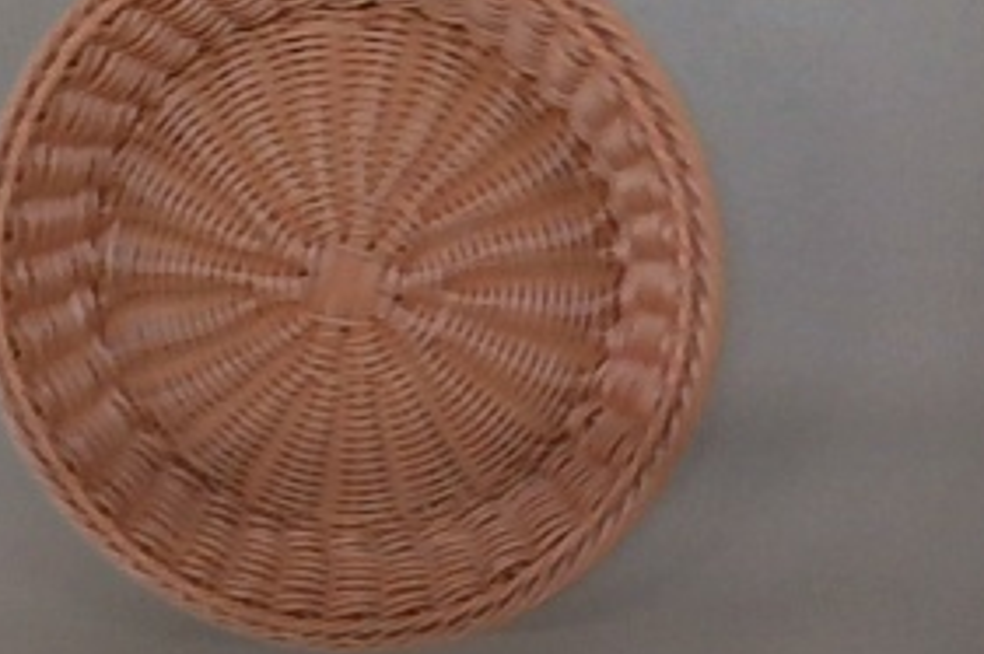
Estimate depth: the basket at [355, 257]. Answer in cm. 56.2
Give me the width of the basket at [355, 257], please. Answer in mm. 288
